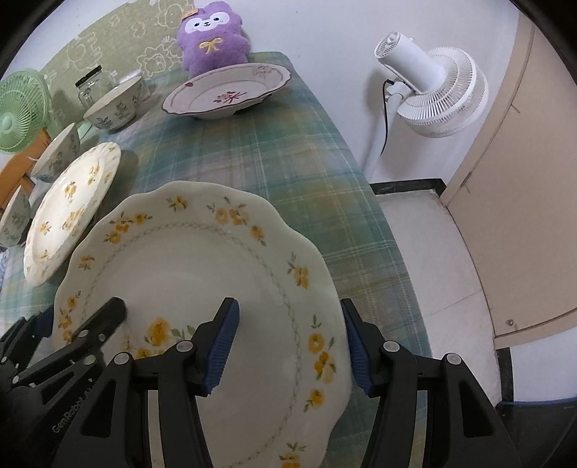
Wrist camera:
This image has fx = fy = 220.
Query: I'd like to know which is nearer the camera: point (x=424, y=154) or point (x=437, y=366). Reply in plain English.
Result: In the depth comparison of point (x=424, y=154) and point (x=437, y=366), the closer one is point (x=437, y=366).
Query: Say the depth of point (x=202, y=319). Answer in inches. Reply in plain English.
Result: From the lens, point (x=202, y=319) is about 4.7 in away.
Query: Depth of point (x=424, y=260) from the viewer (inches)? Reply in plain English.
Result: The picture puts point (x=424, y=260) at a depth of 34.7 in.
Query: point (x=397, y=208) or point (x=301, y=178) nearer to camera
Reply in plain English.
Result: Between point (x=397, y=208) and point (x=301, y=178), the lens is nearest to point (x=301, y=178).
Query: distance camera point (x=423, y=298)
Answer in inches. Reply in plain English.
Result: Looking through the camera, point (x=423, y=298) is about 31.9 in away.
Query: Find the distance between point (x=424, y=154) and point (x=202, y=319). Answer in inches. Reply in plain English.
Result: distance from point (x=424, y=154) to point (x=202, y=319) is roughly 42.0 in
